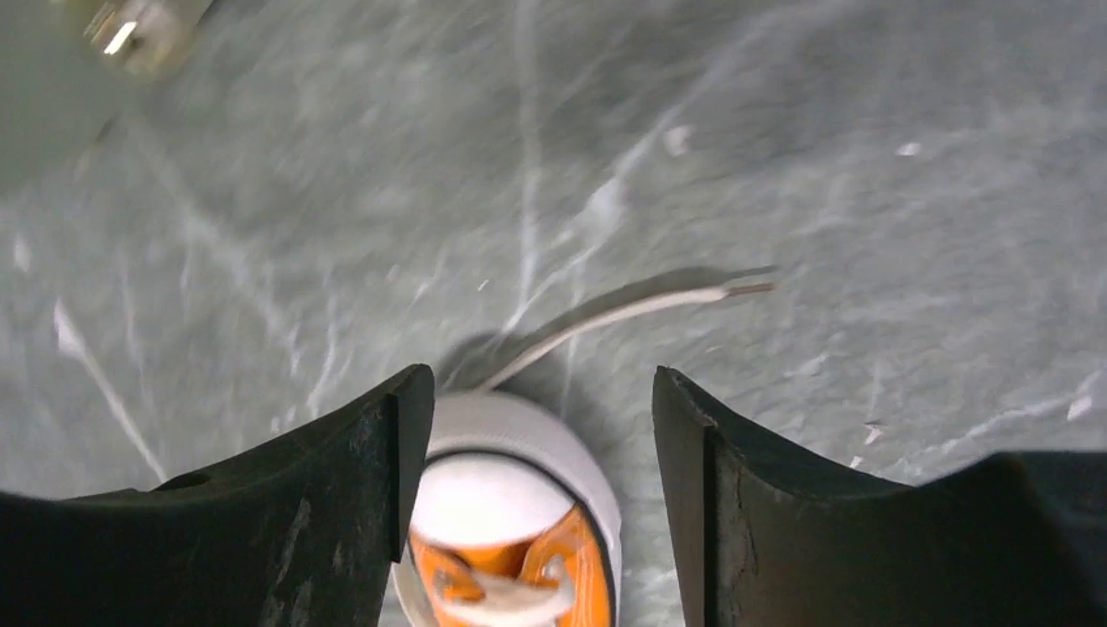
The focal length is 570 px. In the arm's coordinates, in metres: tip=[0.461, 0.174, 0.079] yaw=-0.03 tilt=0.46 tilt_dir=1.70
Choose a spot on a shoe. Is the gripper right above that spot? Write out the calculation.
Shoe: at (513, 555)
Going straight down, the gripper lands at: (565, 283)
Error right in the image: about -0.017 m
Error up in the image: about -0.096 m
Image right, in the arm's axes = (cos(yaw), sin(yaw)) = (cos(-0.03), sin(-0.03)) = (1.000, -0.030)
Image up, in the arm's axes = (-sin(yaw), cos(yaw)) = (0.030, 1.000)
Move = error right * image right + error up * image up = -0.017 * (1.000, -0.030) + (-0.096) * (0.030, 1.000) = (-0.020, -0.095) m
Goal = tip + move = (0.461, 0.174) + (-0.020, -0.095) = (0.441, 0.079) m
Length of the move = sqrt((-0.020)^2 + (-0.095)^2) = 0.097 m
Lined up (within 0.02 m)? 0.097 >= 0.02, so no
